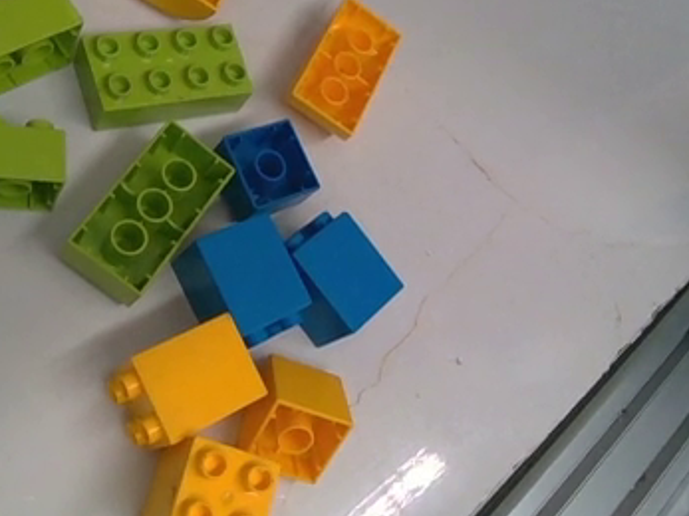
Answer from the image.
- Is a rightward move in the image the correct choice for getting from the long green lego at (137, 229) to the small blue brick at (348, 278)?
- Yes
- Sweeping upward from the bottom border of the picture, would the small blue brick at (348, 278) be reached after the green brick at (145, 76)?
- No
- Sorting the small blue brick at (348, 278) and the green brick at (145, 76) by pixel x in descending order, which comes first, the green brick at (145, 76) or the small blue brick at (348, 278)?
- The small blue brick
- Which side of centre, left or right, is the only one the long green lego at (137, 229) is present in?
- Left
- Sweeping your eyes across from the left edge, would the green brick at (145, 76) be seen after or before the midpoint?
- Before
